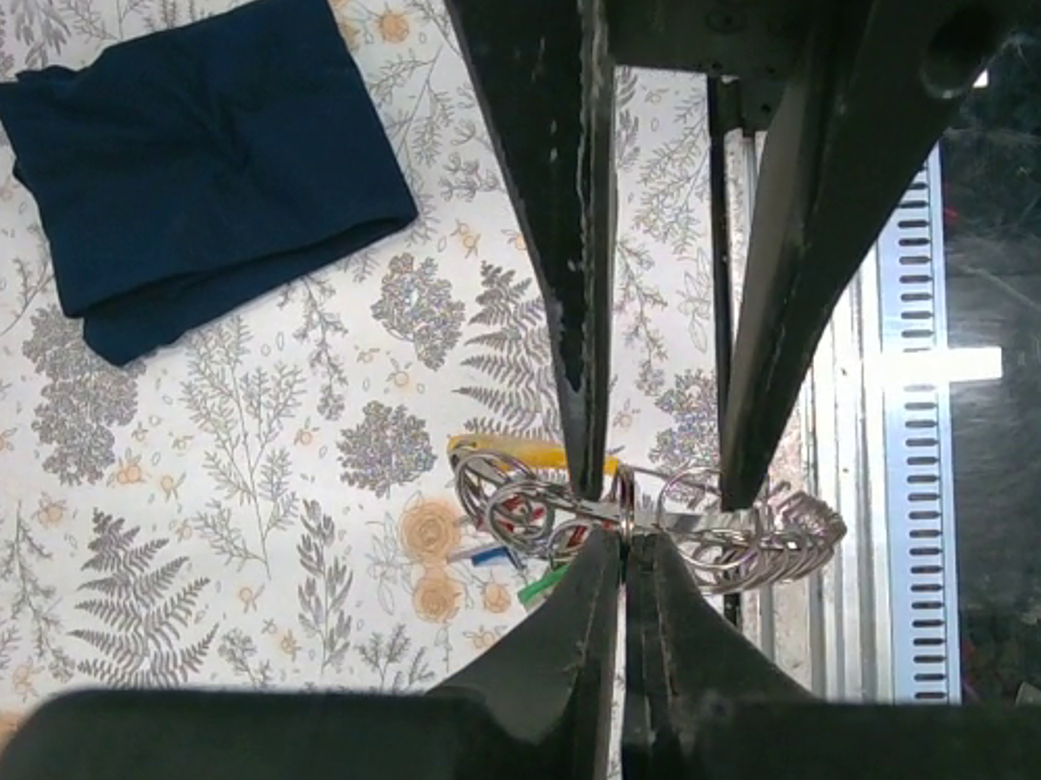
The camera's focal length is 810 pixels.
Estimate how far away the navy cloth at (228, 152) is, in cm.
49.4
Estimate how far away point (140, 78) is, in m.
0.467
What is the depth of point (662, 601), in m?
0.102
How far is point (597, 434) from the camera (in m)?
0.130
